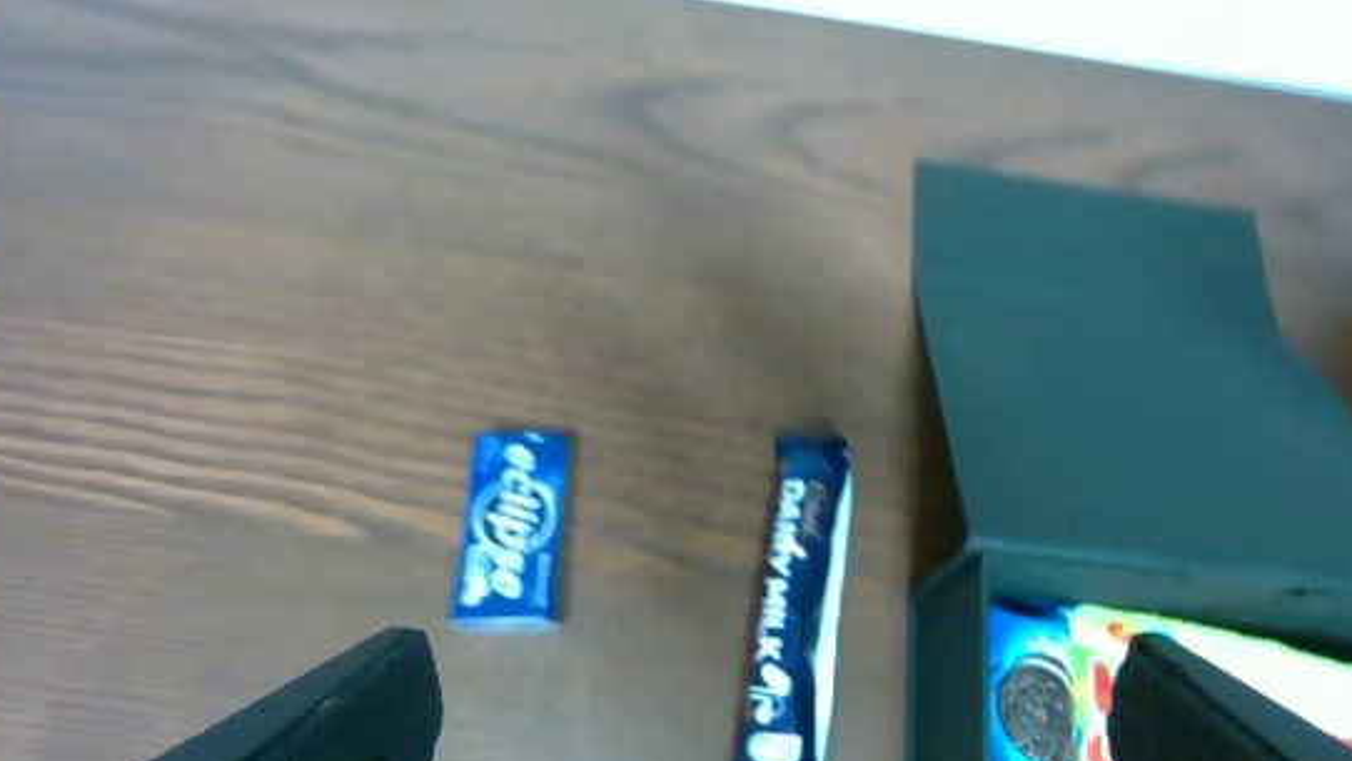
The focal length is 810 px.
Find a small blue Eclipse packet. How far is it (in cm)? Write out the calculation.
Location: (510, 525)
Edge pixels: (507, 625), (519, 430)
Apparent size = sqrt((519 - 507)**2 + (625 - 430)**2) = 195 px
Real size ~ 7.8 cm
Depth = focal length * real size / apparent size = 810 * 7.8 / 195 = 32.4 cm
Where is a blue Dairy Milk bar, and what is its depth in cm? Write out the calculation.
Location: (801, 617)
Edge pixels: (754, 615), (838, 627)
Apparent size = sqrt((838 - 754)**2 + (627 - 615)**2) = 85 px
Real size ~ 3.5 cm
Depth = focal length * real size / apparent size = 810 * 3.5 / 85 = 33.4 cm
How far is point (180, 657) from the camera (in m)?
0.305
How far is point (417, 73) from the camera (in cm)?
43.9
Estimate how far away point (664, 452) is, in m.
0.363
